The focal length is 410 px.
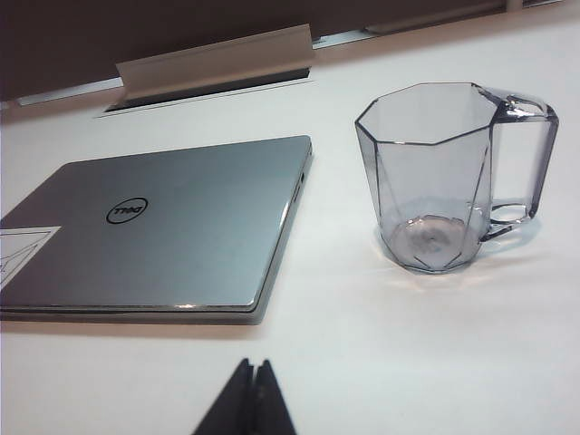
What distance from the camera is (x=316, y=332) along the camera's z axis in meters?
0.257

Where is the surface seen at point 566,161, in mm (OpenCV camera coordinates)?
(218, -44, 332)

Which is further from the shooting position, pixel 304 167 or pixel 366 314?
pixel 304 167

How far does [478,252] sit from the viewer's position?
279mm

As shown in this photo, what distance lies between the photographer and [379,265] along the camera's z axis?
0.290 m

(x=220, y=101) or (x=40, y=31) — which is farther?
(x=40, y=31)

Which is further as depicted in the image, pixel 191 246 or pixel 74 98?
pixel 74 98

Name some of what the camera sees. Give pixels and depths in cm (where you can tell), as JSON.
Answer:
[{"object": "water cup", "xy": [449, 177]}, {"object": "closed laptop", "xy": [164, 227], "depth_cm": 35.3}, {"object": "white desk", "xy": [426, 344], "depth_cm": 23.4}]

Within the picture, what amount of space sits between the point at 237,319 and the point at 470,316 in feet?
0.482

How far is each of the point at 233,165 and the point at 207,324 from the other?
0.597 ft

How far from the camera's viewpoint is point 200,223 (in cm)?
34.7

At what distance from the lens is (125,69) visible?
2.502ft

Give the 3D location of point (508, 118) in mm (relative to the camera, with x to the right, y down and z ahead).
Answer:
(111, -51, 215)

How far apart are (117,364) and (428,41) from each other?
0.601 meters

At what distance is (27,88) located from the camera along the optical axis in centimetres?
86.4

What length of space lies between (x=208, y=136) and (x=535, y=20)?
49.6 centimetres

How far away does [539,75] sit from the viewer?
1.508 ft

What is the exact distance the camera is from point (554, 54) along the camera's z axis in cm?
49.2
